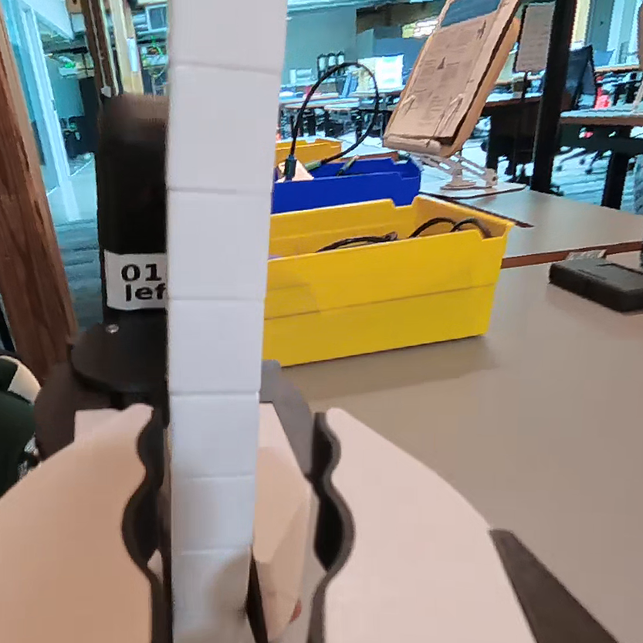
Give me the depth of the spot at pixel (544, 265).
851 millimetres

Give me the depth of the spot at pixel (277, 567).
154 millimetres

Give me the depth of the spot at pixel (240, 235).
121 millimetres

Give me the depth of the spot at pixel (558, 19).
1676 millimetres

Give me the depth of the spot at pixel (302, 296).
555 millimetres

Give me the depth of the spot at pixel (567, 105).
5097 millimetres

